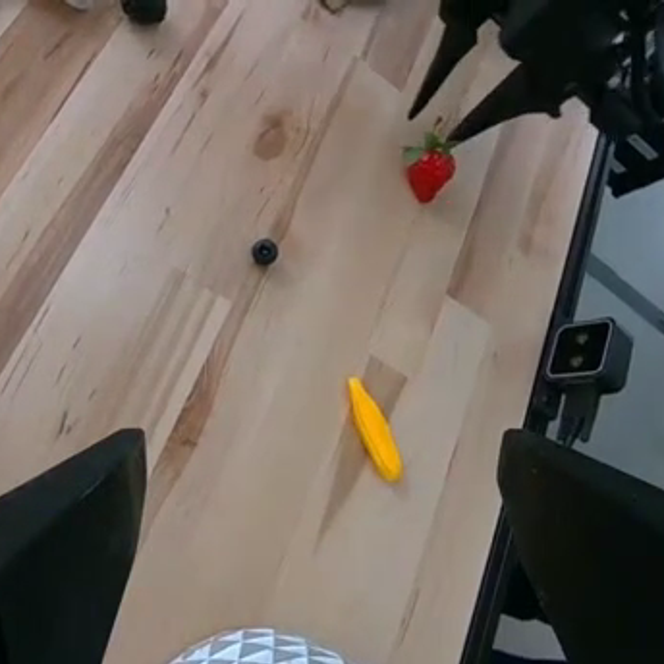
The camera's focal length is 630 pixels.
the red toy strawberry @ (427, 161) camera range - 42.8 cm
the red toy strawberry @ (427, 161) lateral side - right
